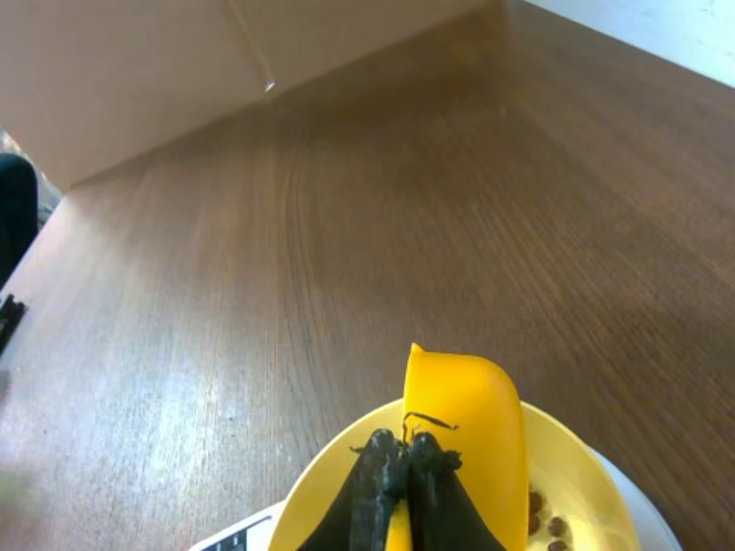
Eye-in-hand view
**Question:** If I drew a straight line from point (x=169, y=218) to point (x=466, y=335), how long would it be (cm)? Say it as you would aloud.
**Answer:** forty-five centimetres

**Question:** what is distance between point (x=366, y=274) and point (x=518, y=498)
In cm, please. Say it as you would aloud.
**Answer:** thirty centimetres

**Question:** Out of point (x=169, y=218) and point (x=366, y=274), which is closer in?
**Answer:** point (x=366, y=274)

